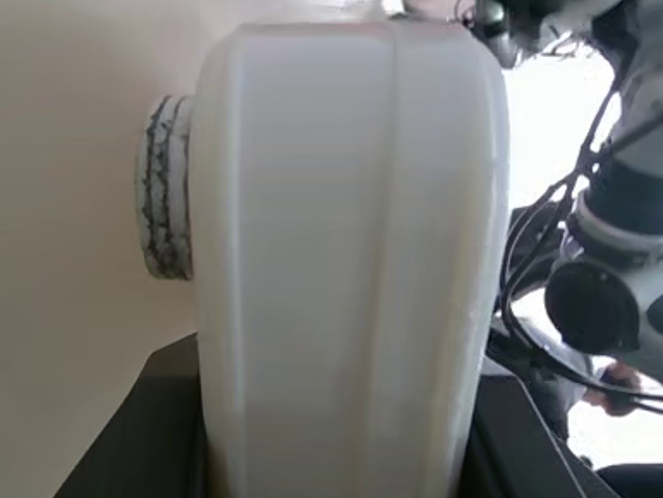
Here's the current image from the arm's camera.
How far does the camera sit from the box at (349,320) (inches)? about 2.3 in
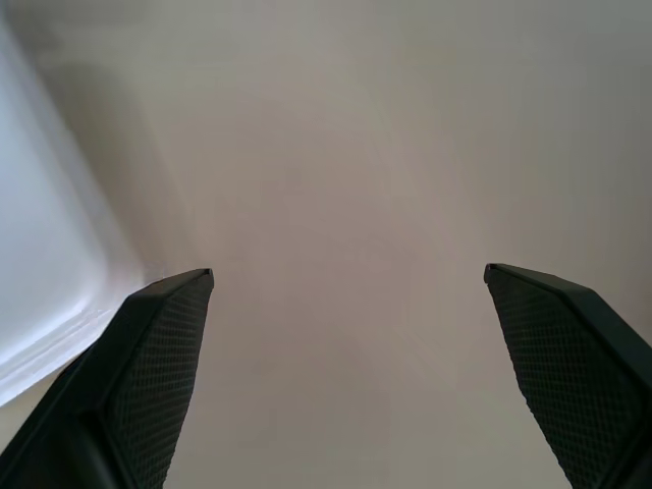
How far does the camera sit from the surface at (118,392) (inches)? about 2.2 in
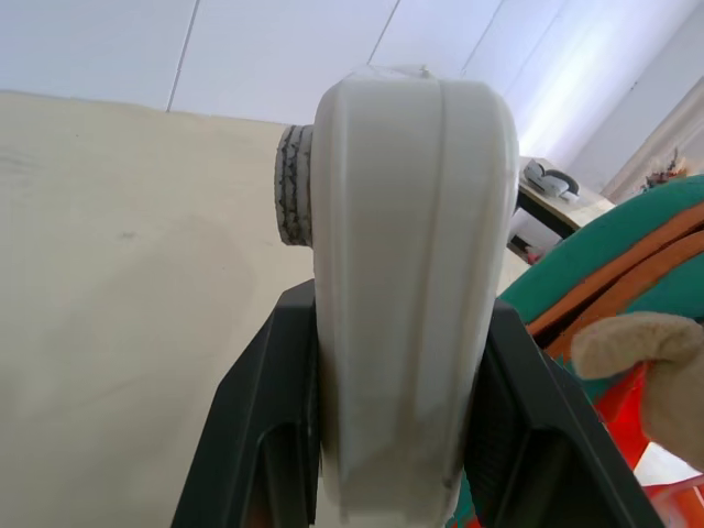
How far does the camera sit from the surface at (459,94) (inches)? about 2.5 in
